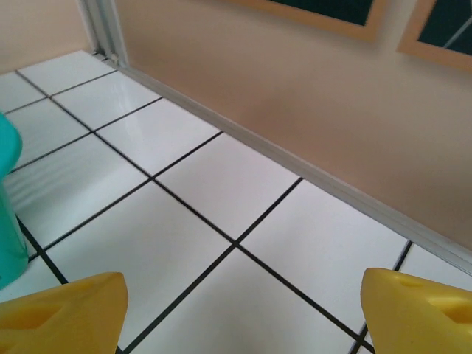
**Question:** How much further along its pointing direction must the tool tip go to reach the level of the teal basket located at (13, 254) (m)?
**Answer:** In the gripper's forward direction, the gap from the tips to the teal basket located at (13, 254) measures 0.067 m.

**Question:** Should the TCP slide left or right to align with the teal basket located at (13, 254)?
**Answer:** To bring the tool in line with the teal basket located at (13, 254), nudge it left.

